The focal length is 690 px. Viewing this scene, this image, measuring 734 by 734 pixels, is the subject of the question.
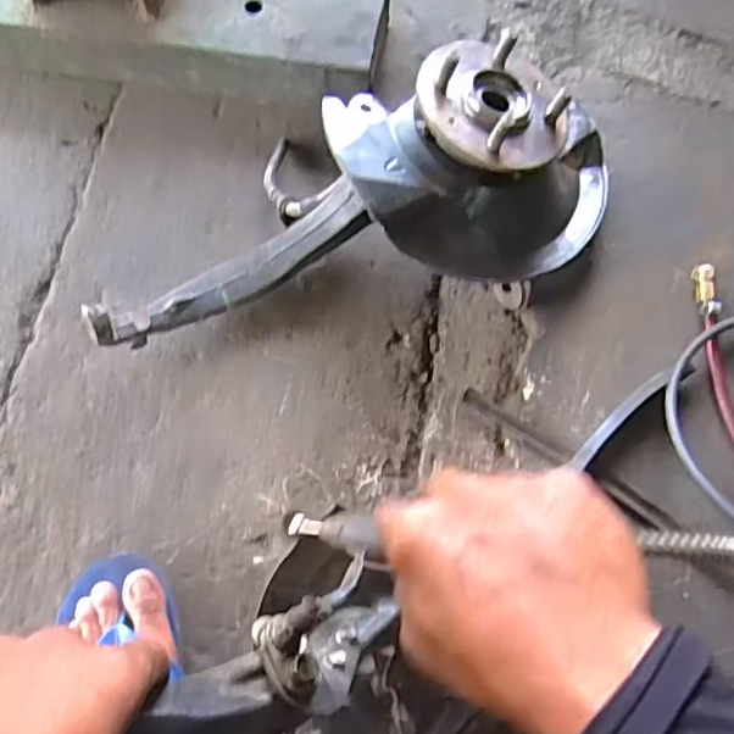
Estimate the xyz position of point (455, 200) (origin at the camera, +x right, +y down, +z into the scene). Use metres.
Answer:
(0.077, -0.146, 0.606)

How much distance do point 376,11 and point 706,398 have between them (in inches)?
19.28

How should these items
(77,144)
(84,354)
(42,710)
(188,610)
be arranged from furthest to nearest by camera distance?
(77,144)
(84,354)
(188,610)
(42,710)

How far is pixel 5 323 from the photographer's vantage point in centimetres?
66.2

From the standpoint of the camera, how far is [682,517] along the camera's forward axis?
1.903 ft

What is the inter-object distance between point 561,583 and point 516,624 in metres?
0.023

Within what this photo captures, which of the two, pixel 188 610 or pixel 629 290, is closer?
pixel 188 610

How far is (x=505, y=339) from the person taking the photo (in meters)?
0.651

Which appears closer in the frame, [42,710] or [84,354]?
[42,710]

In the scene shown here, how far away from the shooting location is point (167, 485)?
0.613 m

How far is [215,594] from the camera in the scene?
58.5 cm

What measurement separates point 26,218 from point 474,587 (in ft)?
2.077

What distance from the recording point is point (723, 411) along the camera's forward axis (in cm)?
61.5

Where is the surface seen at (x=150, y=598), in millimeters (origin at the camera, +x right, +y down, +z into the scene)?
(-171, 183, 548)

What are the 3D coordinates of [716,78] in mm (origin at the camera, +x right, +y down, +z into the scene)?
(371, -306, 735)

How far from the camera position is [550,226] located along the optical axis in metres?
0.638

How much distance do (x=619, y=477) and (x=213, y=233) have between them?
1.480ft

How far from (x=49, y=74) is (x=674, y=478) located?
0.752 metres

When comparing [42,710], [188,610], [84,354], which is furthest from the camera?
[84,354]

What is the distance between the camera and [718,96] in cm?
72.6

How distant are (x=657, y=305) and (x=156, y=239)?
1.612 feet

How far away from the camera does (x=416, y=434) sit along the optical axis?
62.7 centimetres

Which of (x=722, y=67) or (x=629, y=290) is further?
(x=722, y=67)
